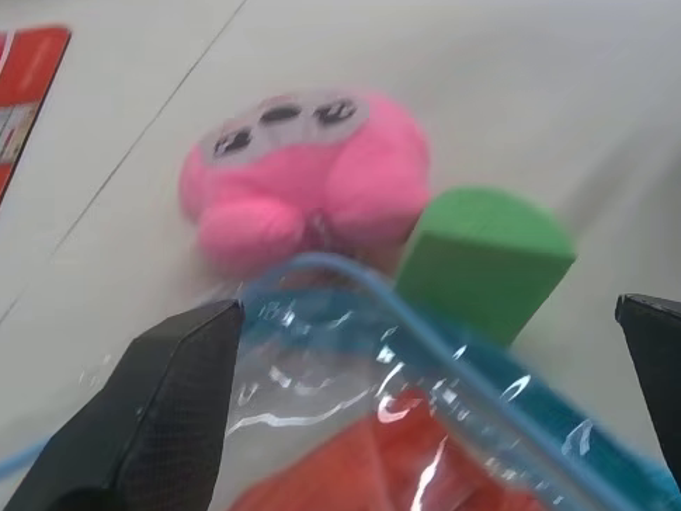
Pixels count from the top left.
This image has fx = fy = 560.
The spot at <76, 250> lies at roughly 0.269 meters from the camera.
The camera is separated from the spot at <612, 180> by 0.246 meters.
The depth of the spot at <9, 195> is 0.303 meters.
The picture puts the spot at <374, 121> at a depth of 0.196 meters.
